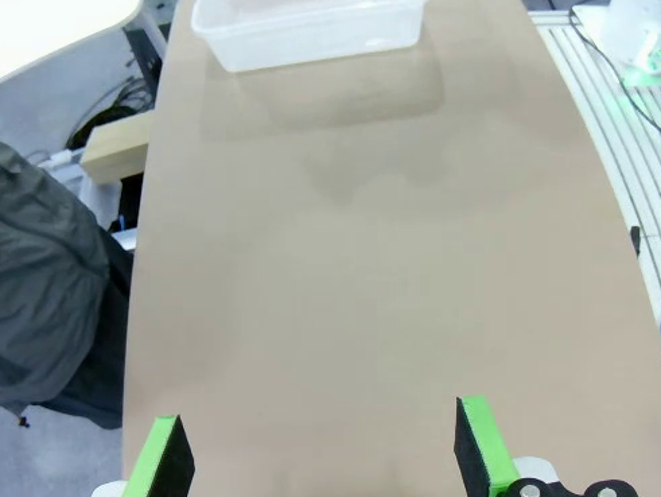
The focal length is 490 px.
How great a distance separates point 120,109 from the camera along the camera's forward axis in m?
2.00

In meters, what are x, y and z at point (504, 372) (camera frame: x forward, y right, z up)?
(0.458, 0.175, -0.122)

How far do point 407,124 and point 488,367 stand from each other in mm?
318

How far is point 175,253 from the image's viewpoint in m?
0.57

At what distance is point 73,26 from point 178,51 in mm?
364

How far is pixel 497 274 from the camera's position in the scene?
0.51 meters

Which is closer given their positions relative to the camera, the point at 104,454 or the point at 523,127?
the point at 523,127

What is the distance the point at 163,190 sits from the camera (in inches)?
24.44

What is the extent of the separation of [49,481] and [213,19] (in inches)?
61.49

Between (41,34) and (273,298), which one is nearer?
(273,298)

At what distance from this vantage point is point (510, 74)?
62.5 centimetres

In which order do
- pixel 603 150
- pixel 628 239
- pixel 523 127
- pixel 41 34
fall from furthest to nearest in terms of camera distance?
1. pixel 41 34
2. pixel 603 150
3. pixel 523 127
4. pixel 628 239

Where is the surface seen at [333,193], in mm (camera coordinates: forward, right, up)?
(579, 3, 66)

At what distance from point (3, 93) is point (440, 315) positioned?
302.0cm

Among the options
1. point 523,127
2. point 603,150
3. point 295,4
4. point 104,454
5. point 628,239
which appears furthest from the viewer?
point 104,454

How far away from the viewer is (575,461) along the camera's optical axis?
406mm

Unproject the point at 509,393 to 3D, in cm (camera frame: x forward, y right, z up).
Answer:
(44.7, 17.8, -14.1)

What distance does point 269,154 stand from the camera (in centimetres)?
61.9

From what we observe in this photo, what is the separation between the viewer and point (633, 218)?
65.0 cm

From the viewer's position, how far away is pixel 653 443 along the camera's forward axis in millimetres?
396

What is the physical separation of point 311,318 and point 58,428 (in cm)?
143.1

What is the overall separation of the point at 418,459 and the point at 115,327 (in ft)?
1.66

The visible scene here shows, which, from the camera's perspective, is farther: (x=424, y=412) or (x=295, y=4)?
(x=295, y=4)
